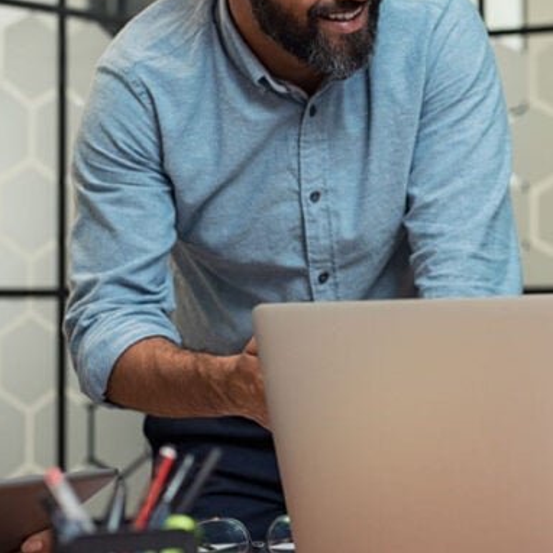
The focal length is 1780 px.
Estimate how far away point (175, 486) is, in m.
1.09
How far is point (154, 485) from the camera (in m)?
1.11
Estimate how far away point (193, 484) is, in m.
1.12
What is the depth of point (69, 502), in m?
1.04
